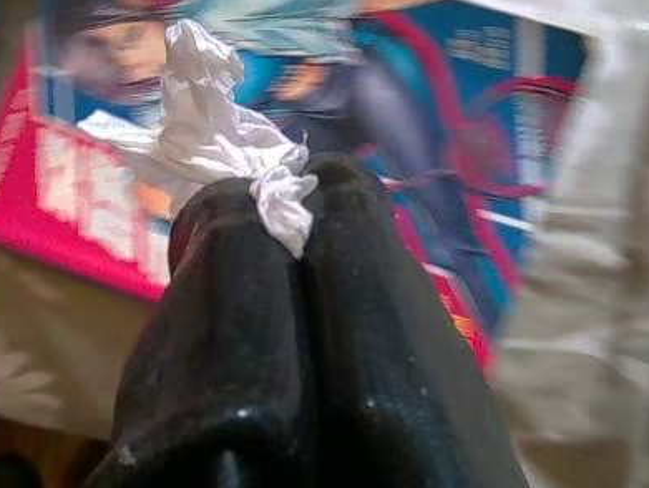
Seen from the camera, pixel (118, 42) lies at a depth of 10.7 in.
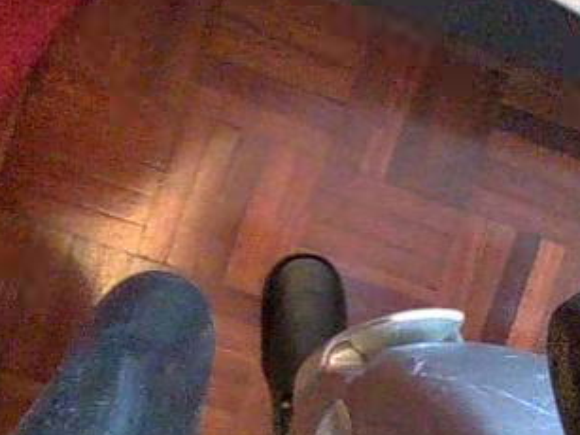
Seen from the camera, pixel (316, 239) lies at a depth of 25.8 in.
